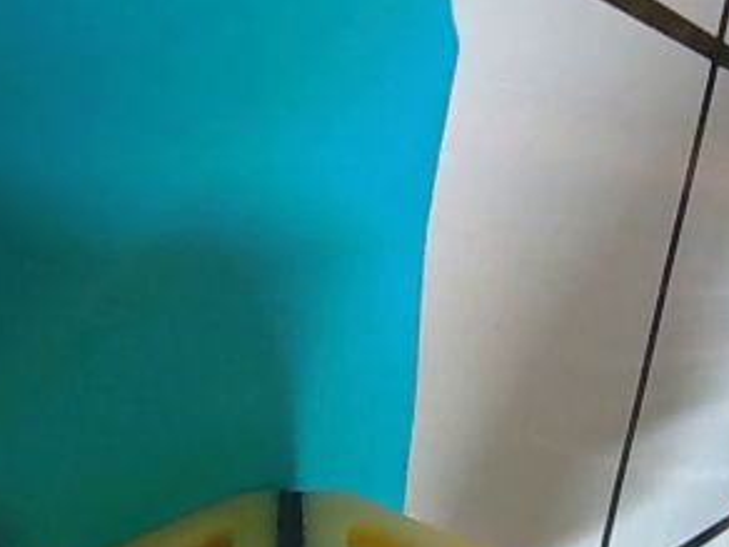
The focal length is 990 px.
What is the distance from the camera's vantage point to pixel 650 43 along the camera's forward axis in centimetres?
14.6

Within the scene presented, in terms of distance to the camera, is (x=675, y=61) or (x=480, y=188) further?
(x=675, y=61)

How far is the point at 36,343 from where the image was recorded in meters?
0.068

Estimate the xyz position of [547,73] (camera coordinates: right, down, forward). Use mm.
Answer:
(23, -25, 123)

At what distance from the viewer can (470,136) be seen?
112 millimetres

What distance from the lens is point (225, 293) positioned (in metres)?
0.082

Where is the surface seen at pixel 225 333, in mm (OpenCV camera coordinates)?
(-12, 5, 83)

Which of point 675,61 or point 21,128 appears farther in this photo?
point 675,61

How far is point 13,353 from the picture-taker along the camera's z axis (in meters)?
0.066

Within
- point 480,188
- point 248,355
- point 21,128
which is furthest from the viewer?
point 480,188

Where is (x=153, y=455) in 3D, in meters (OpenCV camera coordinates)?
(-0.017, 0.015, 0.080)

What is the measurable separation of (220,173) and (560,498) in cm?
10.2

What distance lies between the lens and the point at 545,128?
126 millimetres

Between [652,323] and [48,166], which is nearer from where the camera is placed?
[48,166]

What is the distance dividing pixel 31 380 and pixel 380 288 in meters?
0.041

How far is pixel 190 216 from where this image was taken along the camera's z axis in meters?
0.077

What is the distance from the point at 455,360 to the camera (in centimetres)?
12.2

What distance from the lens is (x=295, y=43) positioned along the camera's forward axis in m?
0.081

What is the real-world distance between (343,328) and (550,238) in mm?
48

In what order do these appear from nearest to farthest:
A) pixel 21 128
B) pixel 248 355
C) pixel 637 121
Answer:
pixel 21 128 < pixel 248 355 < pixel 637 121

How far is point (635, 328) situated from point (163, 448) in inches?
4.25

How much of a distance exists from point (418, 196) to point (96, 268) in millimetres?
43

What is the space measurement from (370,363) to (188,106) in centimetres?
3.8
